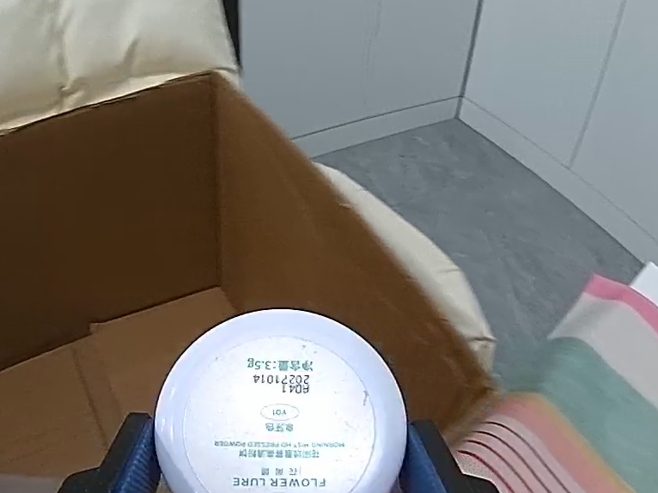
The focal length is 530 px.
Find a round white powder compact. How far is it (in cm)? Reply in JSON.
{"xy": [279, 418], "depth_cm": 11.1}
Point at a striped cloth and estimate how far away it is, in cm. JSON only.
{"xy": [623, 430], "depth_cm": 35.1}
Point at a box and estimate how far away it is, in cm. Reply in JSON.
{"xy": [31, 275], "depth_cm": 37.5}
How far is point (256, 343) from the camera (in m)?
0.119
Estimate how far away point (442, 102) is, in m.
1.480
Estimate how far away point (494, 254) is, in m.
1.147
